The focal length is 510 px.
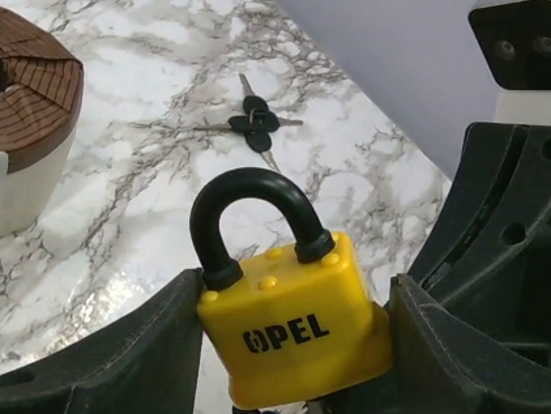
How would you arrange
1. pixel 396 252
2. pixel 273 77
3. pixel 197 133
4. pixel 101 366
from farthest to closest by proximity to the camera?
pixel 273 77 → pixel 396 252 → pixel 197 133 → pixel 101 366

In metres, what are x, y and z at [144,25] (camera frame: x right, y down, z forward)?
(-0.131, -0.182, 0.532)

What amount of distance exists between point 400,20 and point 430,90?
96 mm

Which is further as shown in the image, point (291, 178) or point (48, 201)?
point (291, 178)

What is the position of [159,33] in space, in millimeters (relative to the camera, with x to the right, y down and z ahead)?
(-116, -176, 537)

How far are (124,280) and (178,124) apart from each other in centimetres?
16.5

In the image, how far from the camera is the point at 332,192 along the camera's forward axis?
0.54 meters

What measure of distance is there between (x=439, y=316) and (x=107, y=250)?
33.7cm

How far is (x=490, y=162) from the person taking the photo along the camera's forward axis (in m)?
0.18

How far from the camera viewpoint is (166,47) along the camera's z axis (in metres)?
0.53

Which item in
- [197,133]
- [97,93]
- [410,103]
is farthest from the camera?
[410,103]

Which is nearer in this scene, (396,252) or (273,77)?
(396,252)

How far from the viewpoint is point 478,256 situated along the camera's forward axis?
16.5 cm

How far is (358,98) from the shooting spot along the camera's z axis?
2.125 ft

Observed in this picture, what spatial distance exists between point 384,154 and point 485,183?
1.459 feet

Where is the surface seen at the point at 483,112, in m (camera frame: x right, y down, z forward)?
(0.265, -0.120, 0.632)

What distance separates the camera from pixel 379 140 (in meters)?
0.63

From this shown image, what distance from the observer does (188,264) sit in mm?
426

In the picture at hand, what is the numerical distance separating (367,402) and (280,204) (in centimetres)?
6.8

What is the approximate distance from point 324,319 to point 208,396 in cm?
28.2

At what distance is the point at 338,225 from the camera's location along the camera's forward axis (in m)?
0.53

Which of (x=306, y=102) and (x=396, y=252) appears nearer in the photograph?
(x=396, y=252)

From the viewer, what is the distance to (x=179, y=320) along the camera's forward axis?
11.8 centimetres
